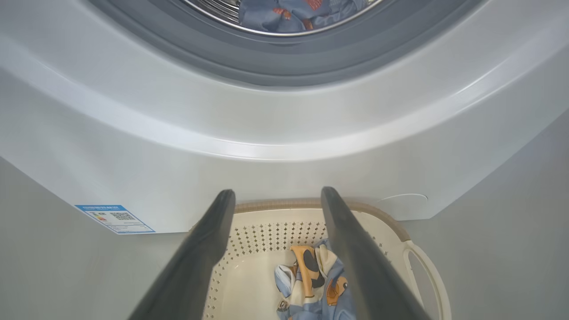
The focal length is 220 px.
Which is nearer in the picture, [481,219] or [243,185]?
[243,185]

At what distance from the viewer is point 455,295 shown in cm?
34.9

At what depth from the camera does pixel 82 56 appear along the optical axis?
0.155 m

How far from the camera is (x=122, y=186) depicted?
0.255m

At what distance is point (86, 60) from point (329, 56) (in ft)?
0.617

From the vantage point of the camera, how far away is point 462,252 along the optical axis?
39.3 cm

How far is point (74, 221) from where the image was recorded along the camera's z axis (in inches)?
14.88

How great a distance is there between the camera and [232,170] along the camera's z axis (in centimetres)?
24.7

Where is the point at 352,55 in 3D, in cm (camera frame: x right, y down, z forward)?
(5.8, -8.1, 17.7)

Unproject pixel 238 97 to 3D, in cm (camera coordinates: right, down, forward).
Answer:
(-3.9, -5.1, 19.7)

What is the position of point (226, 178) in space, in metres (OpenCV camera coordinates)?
(-0.066, 0.029, 0.260)

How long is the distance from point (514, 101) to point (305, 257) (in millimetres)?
305

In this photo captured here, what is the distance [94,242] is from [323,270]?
39.7 cm

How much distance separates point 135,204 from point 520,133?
481mm

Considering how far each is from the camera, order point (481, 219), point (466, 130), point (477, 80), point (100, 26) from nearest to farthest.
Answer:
point (100, 26), point (477, 80), point (466, 130), point (481, 219)

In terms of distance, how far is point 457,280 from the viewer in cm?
36.4

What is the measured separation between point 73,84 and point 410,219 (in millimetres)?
514

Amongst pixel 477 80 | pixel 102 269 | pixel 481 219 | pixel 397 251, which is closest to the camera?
pixel 477 80

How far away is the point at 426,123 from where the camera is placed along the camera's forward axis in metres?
0.215

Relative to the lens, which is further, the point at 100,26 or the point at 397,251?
the point at 397,251

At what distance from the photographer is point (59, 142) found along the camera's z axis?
0.195m

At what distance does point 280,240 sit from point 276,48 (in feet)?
0.944

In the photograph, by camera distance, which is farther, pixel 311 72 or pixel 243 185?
pixel 243 185
